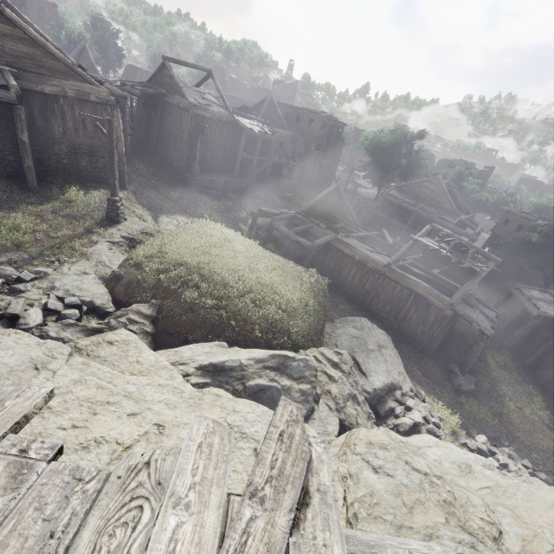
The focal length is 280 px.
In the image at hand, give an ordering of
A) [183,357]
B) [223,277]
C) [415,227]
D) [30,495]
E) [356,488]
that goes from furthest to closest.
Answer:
[415,227] > [223,277] > [183,357] > [356,488] > [30,495]

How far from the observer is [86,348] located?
8219mm

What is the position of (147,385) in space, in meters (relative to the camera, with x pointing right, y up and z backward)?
(-3.24, -2.72, -6.94)

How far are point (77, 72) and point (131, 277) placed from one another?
13.1m

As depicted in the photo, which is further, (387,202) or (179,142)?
(387,202)

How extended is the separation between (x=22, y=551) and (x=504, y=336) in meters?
30.5

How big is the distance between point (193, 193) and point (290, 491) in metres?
27.1

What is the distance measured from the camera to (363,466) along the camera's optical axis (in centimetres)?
659

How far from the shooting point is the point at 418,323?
1811 cm

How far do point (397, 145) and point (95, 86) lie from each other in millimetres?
40440

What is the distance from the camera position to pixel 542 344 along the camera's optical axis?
67.7 ft

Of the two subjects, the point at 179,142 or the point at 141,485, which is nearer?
the point at 141,485

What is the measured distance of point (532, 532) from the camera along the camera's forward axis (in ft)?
21.7

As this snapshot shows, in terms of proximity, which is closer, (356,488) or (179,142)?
(356,488)

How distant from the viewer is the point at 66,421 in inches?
221

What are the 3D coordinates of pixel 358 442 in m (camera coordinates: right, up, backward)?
(2.15, -4.36, -7.29)

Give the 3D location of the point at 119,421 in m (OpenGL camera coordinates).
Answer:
(-3.37, -3.08, -5.91)

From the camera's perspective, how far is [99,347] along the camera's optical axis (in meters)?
8.36

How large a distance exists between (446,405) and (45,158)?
86.6 feet

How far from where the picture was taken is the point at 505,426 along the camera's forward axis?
1470 centimetres

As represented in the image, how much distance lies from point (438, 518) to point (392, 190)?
3591cm

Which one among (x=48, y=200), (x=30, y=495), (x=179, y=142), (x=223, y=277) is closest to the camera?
(x=30, y=495)

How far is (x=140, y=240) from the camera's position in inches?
560
